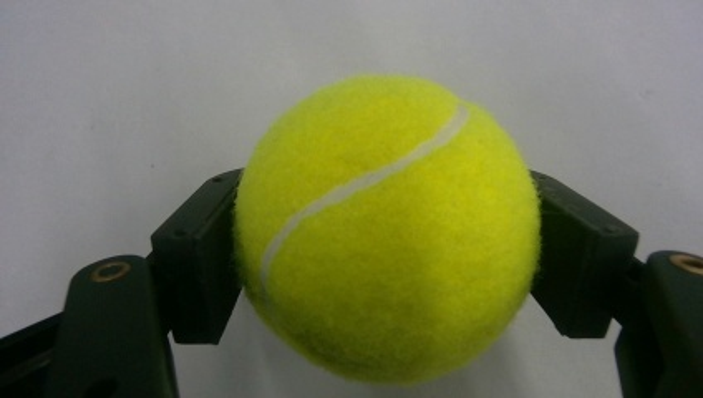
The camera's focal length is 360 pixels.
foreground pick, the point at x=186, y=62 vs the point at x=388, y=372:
The point at x=388, y=372.
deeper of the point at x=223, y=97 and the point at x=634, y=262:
The point at x=223, y=97.
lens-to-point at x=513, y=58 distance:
13.6 centimetres.
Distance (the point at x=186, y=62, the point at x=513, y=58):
12.6 centimetres.
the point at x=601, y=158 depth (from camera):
12.6 centimetres.
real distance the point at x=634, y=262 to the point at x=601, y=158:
6.7 centimetres.
